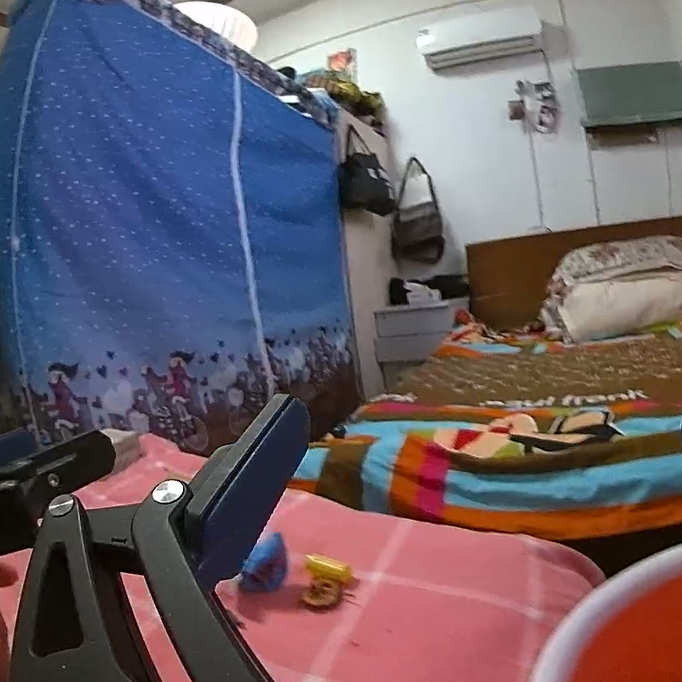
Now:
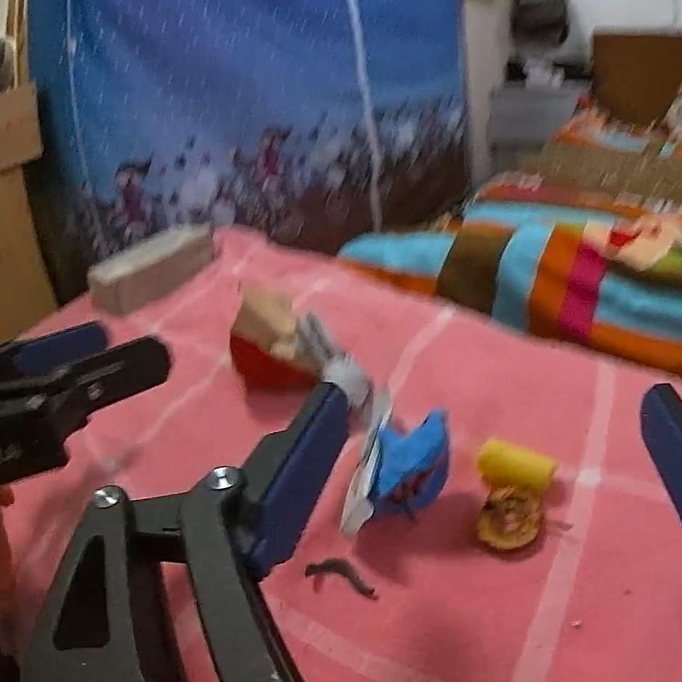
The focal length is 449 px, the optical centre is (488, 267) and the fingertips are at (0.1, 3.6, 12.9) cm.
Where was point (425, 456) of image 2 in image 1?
[268, 552]
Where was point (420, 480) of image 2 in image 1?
[269, 570]
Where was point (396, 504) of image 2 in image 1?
[256, 581]
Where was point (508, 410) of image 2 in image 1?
[329, 544]
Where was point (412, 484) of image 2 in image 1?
[263, 570]
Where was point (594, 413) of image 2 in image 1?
[386, 546]
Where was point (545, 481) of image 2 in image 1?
[341, 574]
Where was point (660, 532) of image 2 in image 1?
[417, 604]
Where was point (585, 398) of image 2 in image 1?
[382, 538]
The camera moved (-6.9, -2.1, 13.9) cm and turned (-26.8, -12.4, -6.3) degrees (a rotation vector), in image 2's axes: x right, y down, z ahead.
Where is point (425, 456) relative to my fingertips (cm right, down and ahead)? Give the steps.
Same point in image 1: (268, 552)
Lens distortion: too large to triangulate
Depth ≈ 13.7 cm
Right of the camera ≈ -2.1 cm
Down from the camera ≈ 6.2 cm
Offset = (right, down, depth) - fingertips = (-2.1, 6.2, 13.7) - (0.1, 3.6, 12.9) = (-2.2, 2.6, 0.8) cm
Would closing now pinch that exact spot? no
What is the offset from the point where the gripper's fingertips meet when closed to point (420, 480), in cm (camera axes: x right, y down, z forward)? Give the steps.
Same point in image 1: (269, 570)
Lens distortion: too large to triangulate
Depth ≈ 14.1 cm
Right of the camera ≈ -2.3 cm
Down from the camera ≈ 7.3 cm
Offset = (right, down, depth) - fingertips = (-2.3, 7.3, 14.1) - (0.1, 3.6, 12.9) = (-2.4, 3.7, 1.2) cm
Would closing now pinch that exact spot? no
